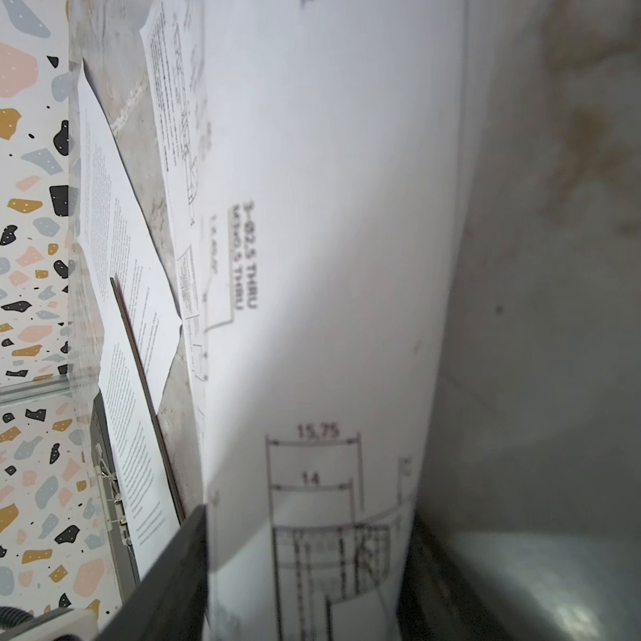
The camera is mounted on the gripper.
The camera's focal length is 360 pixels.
Give me the fingertip distance to the drawing sheet at (315,101). Answer in a sentence.
That's about 9.1 cm.

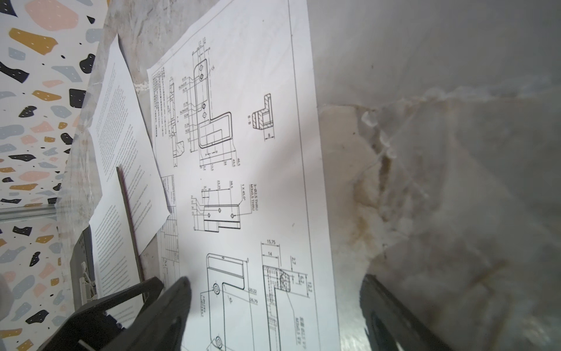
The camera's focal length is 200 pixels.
Give me the fingertip distance to the drawing sheet at (244,232). Answer in a sentence.
That's about 5.7 cm.

